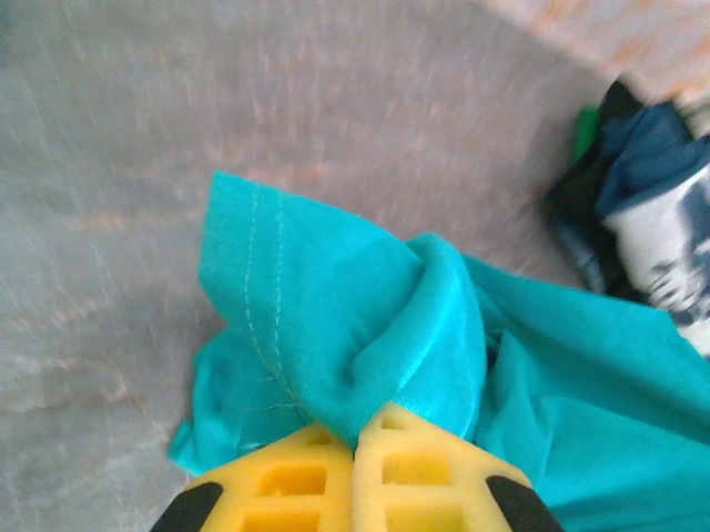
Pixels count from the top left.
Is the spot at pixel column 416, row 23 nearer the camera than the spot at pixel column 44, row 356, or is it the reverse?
the spot at pixel column 44, row 356
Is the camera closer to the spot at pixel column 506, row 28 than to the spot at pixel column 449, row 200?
nope
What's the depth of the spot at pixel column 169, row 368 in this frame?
267 mm
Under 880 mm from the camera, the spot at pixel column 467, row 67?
yep
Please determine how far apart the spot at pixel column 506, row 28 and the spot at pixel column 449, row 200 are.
234 mm
